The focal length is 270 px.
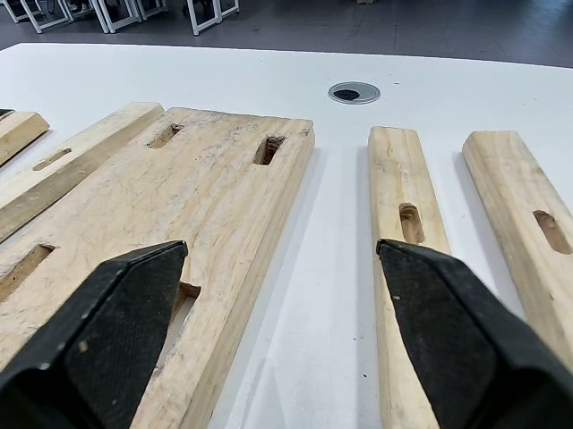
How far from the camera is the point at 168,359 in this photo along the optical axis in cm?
10.7

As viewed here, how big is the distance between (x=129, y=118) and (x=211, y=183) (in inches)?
5.54

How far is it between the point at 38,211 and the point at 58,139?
0.120 m

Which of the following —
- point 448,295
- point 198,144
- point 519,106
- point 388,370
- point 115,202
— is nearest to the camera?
point 448,295

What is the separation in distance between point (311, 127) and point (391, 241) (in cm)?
15.9

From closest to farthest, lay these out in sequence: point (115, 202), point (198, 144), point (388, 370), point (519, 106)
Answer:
1. point (388, 370)
2. point (115, 202)
3. point (198, 144)
4. point (519, 106)

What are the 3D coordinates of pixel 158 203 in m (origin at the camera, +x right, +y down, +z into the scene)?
(-0.078, -0.017, 0.168)

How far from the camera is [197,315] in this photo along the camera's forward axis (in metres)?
0.119

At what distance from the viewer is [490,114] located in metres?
0.269

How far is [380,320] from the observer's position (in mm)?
129

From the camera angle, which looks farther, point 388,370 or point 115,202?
point 115,202

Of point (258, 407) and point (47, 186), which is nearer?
point (258, 407)

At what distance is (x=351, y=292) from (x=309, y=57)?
0.380 meters

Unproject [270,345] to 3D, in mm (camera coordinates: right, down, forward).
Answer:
(-7, 57, 135)

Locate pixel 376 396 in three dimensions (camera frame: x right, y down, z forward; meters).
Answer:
(0.040, 0.072, 0.119)

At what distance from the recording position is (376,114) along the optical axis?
28.1cm

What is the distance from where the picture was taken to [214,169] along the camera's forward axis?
18.9 cm

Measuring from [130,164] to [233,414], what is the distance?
17.4cm

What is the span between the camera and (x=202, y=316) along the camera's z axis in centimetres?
11.8

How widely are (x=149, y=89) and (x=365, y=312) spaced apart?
1.221ft

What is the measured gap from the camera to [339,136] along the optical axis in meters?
0.258

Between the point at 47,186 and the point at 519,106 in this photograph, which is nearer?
the point at 47,186

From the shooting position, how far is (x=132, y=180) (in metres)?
0.183
